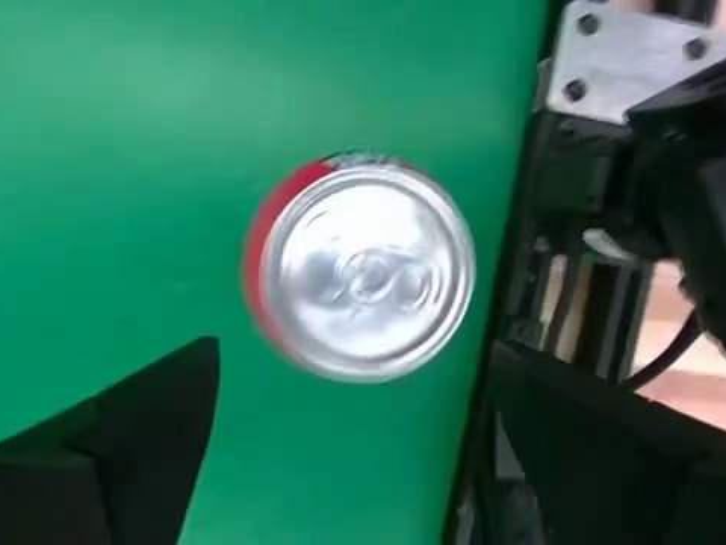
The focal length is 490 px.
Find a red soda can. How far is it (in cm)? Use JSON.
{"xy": [362, 273], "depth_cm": 12.2}
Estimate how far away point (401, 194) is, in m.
0.121
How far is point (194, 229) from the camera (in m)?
0.231
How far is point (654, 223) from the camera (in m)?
0.179
